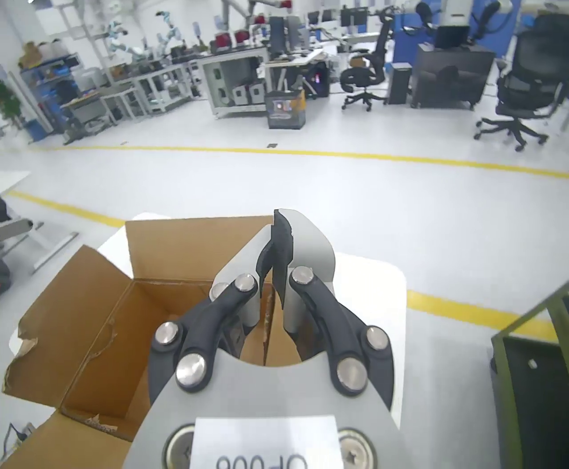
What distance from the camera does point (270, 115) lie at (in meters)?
2.806

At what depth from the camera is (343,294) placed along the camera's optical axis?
0.504 metres

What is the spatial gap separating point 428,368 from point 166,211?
6.801 feet

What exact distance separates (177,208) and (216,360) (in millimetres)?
2028

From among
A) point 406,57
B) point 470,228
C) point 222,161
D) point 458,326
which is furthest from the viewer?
point 406,57

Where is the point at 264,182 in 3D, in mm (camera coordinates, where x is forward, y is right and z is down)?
(1996, -139, -393)

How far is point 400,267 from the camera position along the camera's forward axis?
47.34 inches

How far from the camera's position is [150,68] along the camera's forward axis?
3831mm

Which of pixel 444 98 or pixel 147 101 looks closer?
pixel 444 98

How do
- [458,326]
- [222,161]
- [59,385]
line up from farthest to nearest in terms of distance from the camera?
[222,161]
[458,326]
[59,385]

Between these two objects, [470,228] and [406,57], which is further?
[406,57]

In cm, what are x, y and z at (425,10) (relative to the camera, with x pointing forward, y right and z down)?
(206.1, 160.9, -234.1)

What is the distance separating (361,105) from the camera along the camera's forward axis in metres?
3.227

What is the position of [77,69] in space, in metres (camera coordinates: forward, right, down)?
(3.631, -3.794, -2.924)

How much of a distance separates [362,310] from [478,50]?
3.388 m

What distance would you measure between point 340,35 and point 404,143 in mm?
3555

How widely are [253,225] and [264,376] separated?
1.039 ft

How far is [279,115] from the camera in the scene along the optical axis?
109.15 inches

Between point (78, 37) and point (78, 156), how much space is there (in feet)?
8.600

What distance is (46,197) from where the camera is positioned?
239.2 centimetres

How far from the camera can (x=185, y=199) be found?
1963 mm

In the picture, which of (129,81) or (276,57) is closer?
(276,57)

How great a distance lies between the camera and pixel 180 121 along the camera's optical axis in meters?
3.642
